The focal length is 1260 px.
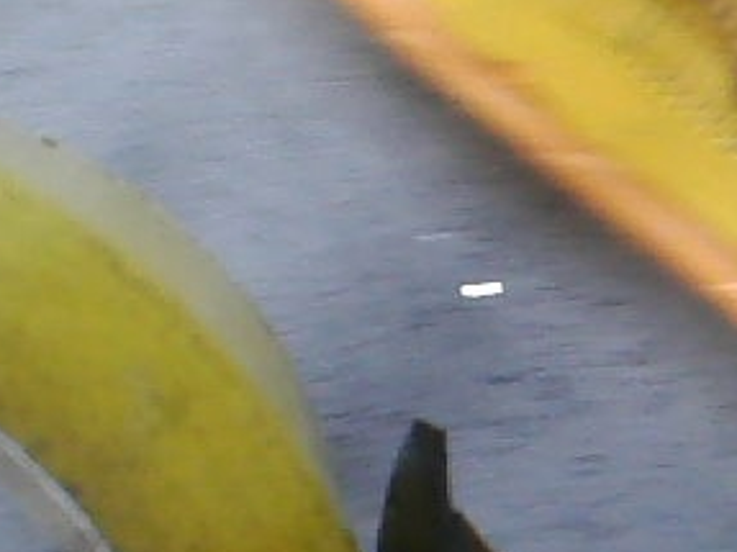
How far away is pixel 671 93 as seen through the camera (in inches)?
12.06

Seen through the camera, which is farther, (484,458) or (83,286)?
(484,458)

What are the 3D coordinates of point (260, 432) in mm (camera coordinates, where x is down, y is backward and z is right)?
(11, -89, -8)

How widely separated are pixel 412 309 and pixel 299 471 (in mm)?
223

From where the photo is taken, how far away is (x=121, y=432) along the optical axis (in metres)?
0.086

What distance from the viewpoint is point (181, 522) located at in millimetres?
88

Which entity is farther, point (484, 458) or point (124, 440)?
point (484, 458)

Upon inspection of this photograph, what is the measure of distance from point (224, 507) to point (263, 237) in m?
0.238

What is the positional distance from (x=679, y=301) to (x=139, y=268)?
233mm

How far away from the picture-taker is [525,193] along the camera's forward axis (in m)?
0.317

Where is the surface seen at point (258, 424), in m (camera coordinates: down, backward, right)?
(0.011, -0.089, -0.008)

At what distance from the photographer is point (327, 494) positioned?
0.092m

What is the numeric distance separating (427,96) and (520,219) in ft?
0.137

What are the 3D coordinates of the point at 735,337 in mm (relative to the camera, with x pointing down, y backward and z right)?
(14, -298, 85)

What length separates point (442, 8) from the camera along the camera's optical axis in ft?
0.872

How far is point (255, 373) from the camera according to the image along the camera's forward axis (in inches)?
3.72

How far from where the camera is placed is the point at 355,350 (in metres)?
0.312

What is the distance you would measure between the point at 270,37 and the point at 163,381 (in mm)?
264

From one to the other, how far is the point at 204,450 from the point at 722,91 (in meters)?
0.246

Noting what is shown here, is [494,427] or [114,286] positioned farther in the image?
[494,427]

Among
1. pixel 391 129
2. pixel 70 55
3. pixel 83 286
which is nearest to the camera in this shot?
pixel 83 286

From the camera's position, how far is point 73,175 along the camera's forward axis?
101mm

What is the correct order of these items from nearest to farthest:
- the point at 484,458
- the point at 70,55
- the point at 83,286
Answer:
the point at 83,286
the point at 484,458
the point at 70,55
